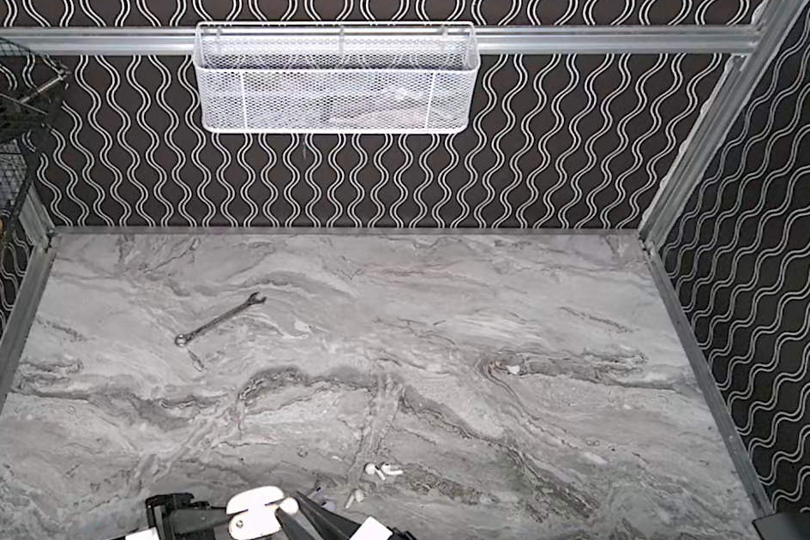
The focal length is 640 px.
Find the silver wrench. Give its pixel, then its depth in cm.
(178, 339), 107.0 cm
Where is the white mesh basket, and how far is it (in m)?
(289, 75), 0.611 m
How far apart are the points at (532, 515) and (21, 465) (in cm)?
73.7
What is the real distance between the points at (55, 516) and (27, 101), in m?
0.598
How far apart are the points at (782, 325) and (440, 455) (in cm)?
52.2
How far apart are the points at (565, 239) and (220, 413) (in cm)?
73.6
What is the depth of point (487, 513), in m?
0.891
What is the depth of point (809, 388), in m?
0.852
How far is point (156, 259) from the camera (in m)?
1.188
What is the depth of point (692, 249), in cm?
113.7
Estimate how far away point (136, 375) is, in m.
1.032
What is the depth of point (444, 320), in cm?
110.1
